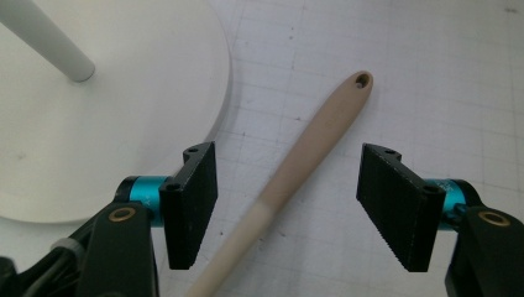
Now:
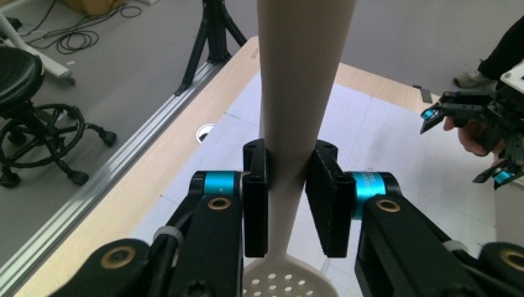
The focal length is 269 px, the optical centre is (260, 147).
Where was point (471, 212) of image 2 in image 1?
out of view
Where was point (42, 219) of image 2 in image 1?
out of view
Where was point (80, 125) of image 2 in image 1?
out of view
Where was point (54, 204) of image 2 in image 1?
out of view
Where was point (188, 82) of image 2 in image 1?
out of view
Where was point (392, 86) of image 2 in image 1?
out of view
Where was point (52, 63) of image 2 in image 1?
out of view
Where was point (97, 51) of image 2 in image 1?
out of view
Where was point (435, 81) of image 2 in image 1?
out of view
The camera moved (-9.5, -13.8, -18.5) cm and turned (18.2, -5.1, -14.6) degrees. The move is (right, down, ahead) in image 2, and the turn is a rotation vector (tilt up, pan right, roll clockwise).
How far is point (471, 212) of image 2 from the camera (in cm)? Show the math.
Same point in image 1: out of view, so can't triangulate
Depth ≈ 43.8 cm
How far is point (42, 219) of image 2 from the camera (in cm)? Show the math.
Same point in image 1: out of view, so can't triangulate
Depth ≈ 105.7 cm
